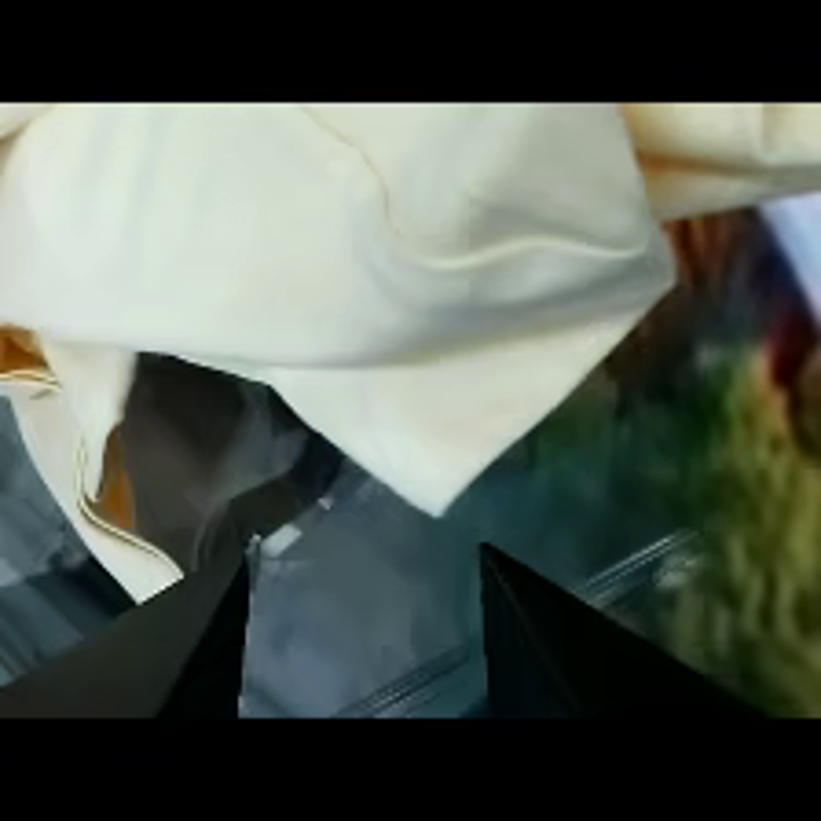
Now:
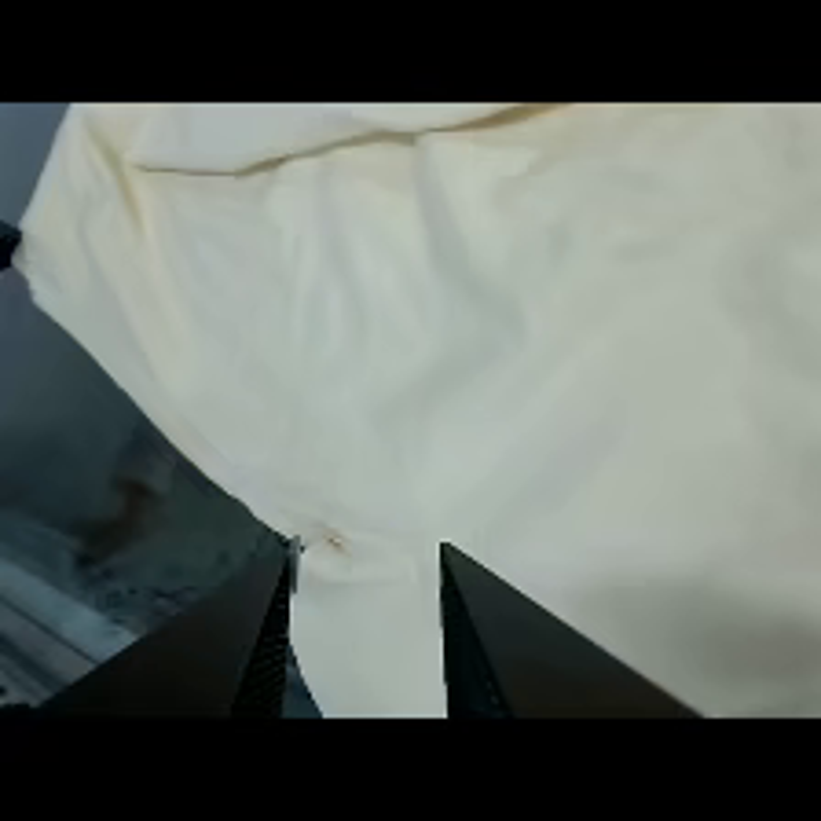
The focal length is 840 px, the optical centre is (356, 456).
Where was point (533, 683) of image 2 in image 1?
on the gripper
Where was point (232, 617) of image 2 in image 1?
on the gripper
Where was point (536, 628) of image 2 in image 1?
on the gripper
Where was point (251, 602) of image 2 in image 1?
on the gripper
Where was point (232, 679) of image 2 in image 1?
on the gripper
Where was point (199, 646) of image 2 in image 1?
on the gripper
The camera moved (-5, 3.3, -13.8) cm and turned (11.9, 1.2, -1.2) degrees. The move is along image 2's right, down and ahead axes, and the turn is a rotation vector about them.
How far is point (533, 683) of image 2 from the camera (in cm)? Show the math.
Same point in image 1: it moves with the camera, so can't triangulate
Estimated depth ~ 13.0 cm
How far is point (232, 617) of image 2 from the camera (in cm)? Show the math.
Same point in image 1: it moves with the camera, so can't triangulate
Estimated depth ~ 15.2 cm
